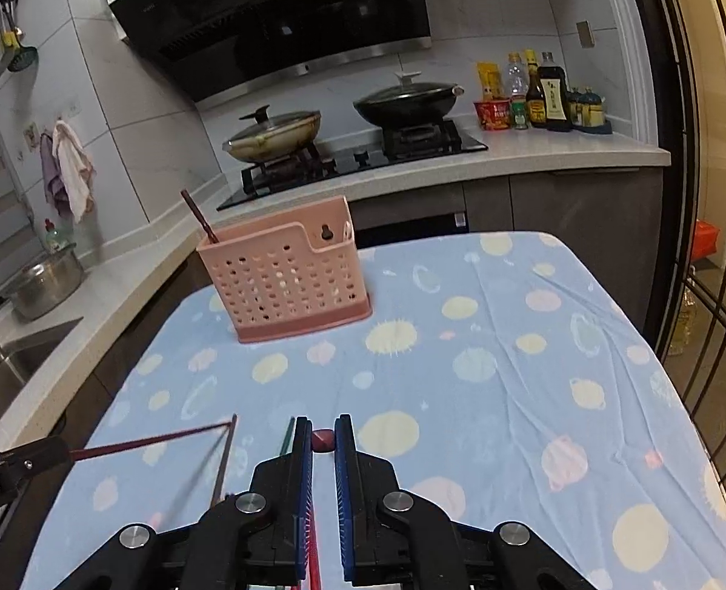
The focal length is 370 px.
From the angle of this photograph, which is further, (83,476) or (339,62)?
(339,62)

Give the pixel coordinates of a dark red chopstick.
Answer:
[323, 440]

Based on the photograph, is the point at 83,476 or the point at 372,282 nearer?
the point at 83,476

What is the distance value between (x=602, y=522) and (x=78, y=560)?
0.47 m

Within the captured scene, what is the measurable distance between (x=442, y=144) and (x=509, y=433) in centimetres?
89.9

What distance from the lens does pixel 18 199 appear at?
2.688 ft

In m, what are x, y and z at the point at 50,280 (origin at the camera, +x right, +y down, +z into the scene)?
(-0.807, -0.065, 0.733)

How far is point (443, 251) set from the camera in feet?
1.82

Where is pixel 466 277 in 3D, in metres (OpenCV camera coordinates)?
(0.143, -0.026, 0.507)

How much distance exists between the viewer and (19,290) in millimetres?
674

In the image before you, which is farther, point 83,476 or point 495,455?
point 83,476

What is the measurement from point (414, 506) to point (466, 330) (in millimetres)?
362

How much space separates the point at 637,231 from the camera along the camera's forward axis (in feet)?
2.84

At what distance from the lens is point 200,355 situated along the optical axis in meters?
0.48

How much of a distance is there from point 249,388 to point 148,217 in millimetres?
760

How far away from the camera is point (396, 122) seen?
39.88 inches

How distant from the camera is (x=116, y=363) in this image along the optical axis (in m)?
0.56

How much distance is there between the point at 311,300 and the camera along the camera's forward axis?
458mm
